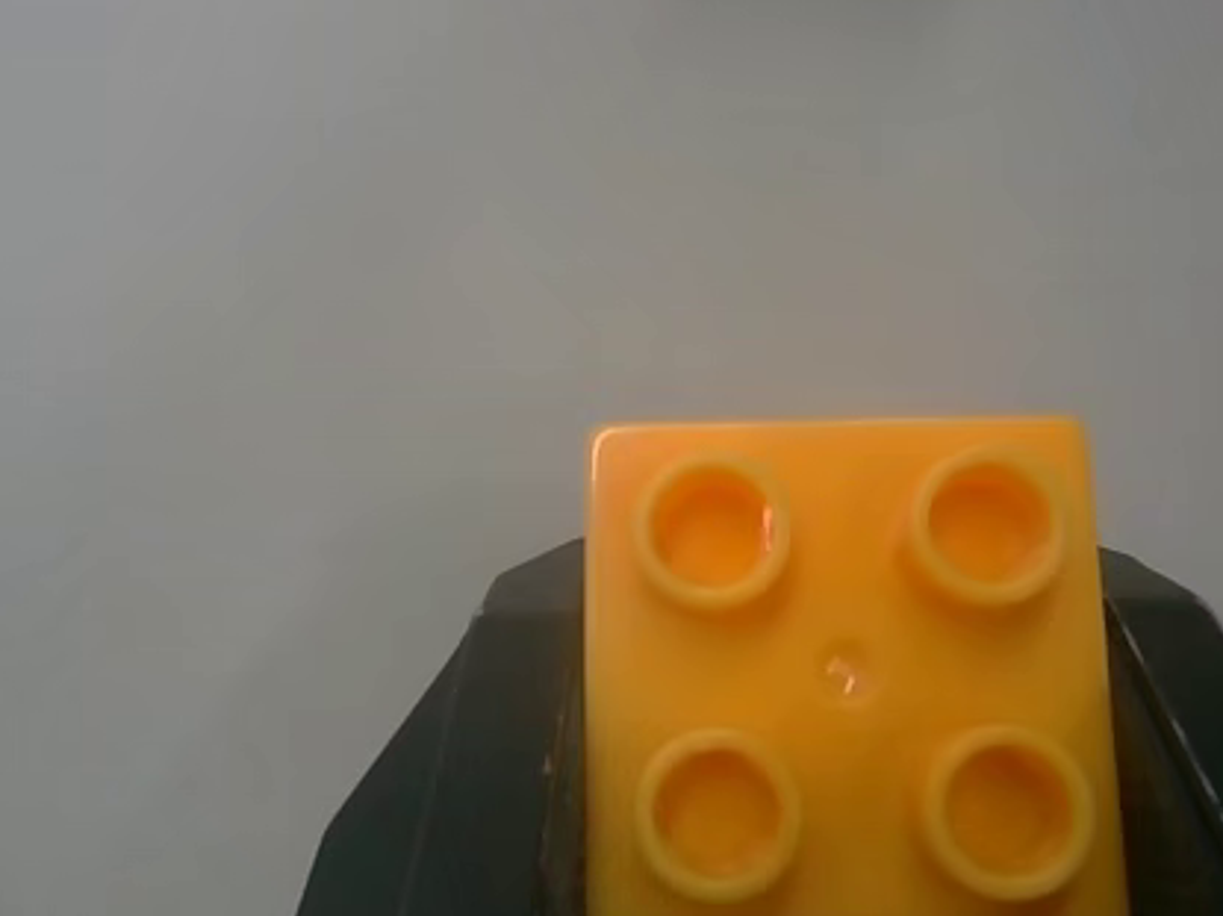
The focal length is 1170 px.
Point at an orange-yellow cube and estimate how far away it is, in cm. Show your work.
Position in the image: (853, 687)
Edges: (586, 689), (1105, 680)
Span in pixels = sqrt((1105 - 586)^2 + (689 - 680)^2) = 519 px
True span ≈ 3.3 cm
Distance = focal length * true span / span in pixels = 1170 * 3.3 / 519 = 7.4 cm
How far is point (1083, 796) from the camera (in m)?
0.069
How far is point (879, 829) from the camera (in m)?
0.072
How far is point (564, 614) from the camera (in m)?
0.078
